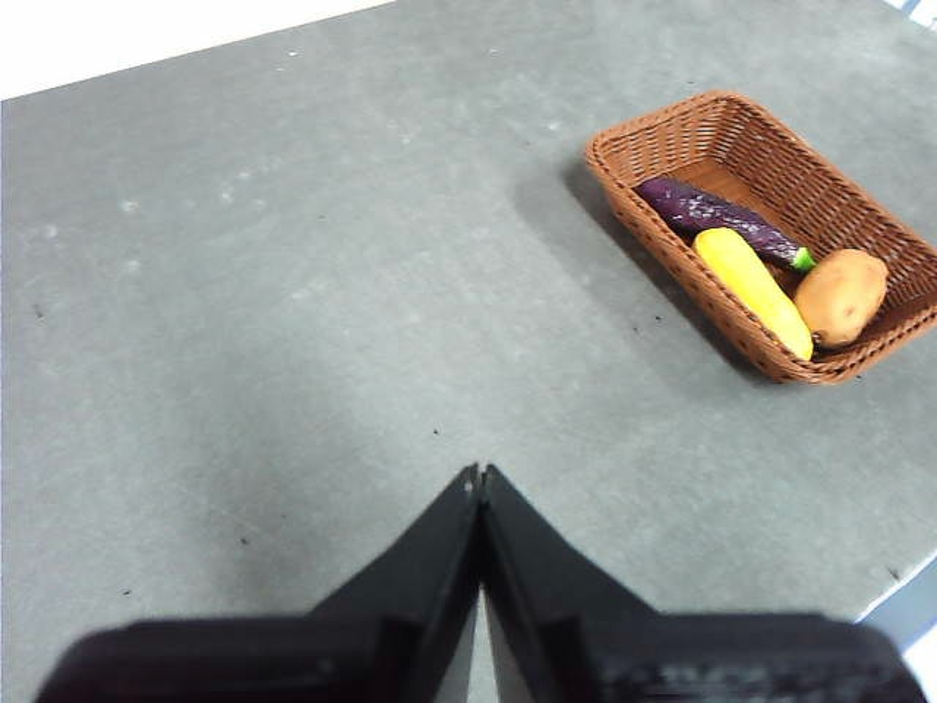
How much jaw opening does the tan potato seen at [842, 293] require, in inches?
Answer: 3.0 in
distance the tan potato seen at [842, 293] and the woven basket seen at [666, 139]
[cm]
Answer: 21.9 cm
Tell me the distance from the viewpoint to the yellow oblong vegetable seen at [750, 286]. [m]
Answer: 0.509 m
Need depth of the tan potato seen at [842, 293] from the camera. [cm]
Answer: 50.6 cm
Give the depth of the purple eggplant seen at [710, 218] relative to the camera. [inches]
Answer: 22.4 in
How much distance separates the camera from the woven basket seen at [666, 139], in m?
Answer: 0.626 m
